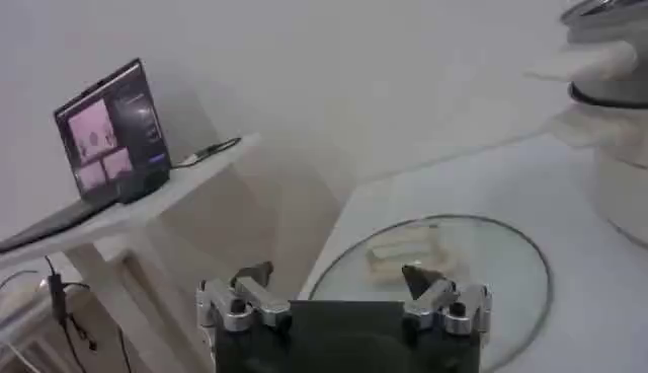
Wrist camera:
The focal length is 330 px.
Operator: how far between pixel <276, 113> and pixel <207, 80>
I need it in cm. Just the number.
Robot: 19.8
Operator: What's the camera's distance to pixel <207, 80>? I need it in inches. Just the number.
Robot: 32.6
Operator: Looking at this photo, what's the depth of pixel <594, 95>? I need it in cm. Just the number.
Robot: 29.4
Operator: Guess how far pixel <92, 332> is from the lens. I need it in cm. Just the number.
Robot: 113.3
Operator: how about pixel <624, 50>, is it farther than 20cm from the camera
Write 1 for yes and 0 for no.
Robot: 1
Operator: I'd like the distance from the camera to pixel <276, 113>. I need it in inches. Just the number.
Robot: 31.6
